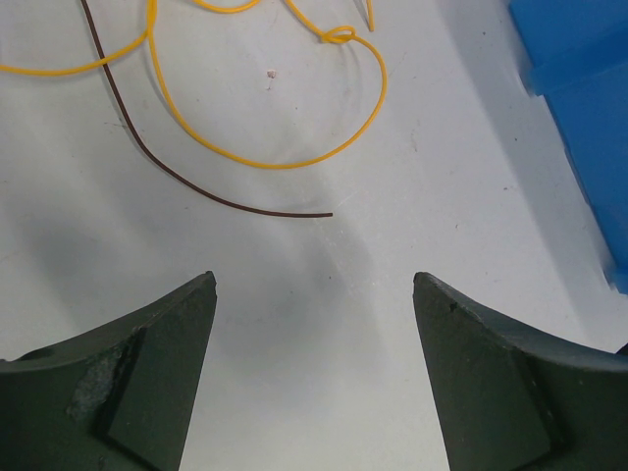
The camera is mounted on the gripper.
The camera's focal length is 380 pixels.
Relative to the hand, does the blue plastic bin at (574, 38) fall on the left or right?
Right
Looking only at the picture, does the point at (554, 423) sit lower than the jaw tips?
Yes
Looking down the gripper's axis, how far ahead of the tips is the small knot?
4.5 inches
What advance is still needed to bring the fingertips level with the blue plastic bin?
4.7 inches
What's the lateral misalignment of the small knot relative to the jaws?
0.5 inches to the right
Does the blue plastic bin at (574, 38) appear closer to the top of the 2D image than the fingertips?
Yes
